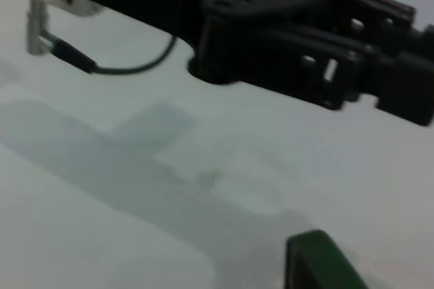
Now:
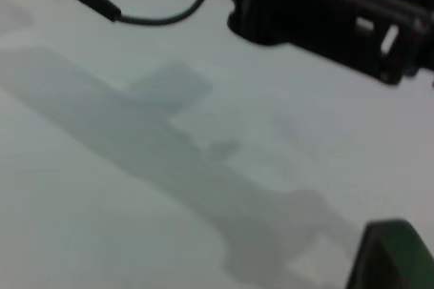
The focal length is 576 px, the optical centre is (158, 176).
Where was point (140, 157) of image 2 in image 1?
[129, 194]
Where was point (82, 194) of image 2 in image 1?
[75, 232]
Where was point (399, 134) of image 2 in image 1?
[377, 152]
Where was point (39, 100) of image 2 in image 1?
[31, 149]
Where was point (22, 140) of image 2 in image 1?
[16, 187]
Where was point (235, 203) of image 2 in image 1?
[221, 229]
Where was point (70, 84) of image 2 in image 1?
[59, 131]
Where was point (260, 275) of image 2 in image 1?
out of view
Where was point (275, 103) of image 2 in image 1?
[255, 132]
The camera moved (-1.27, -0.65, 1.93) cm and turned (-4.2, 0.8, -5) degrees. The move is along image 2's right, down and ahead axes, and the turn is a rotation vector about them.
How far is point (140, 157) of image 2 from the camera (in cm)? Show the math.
Match in image 1: (129, 194)
Lens distortion: small
Without the rotation = (129, 194) rotated by (4.2, -0.8, 5) degrees = (121, 149)
Parallax in x = 121 − 140 = -19 px
Pixels from centre = 121 − 158 = -37 px
Depth = (focal length × move right − pixels from centre × move ahead) / parallax = (576 × (-1.27) − (-37) × 1.93) / (-19) = (-731.52 − (-71.41)) / (-19) = -660.11 / (-19) = 34.7 cm
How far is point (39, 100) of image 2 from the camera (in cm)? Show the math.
Match in image 1: (31, 149)
Lens distortion: small
Without the rotation = (31, 149) rotated by (4.2, -0.8, 5) degrees = (26, 95)
Parallax in x = 26 − 39 = -13 px
Pixels from centre = 26 − 158 = -132 px
Depth = (focal length × move right − pixels from centre × move ahead) / parallax = (576 × (-1.27) − (-132) × 1.93) / (-13) = (-731.52 − (-254.76)) / (-13) = -476.76 / (-13) = 36.7 cm
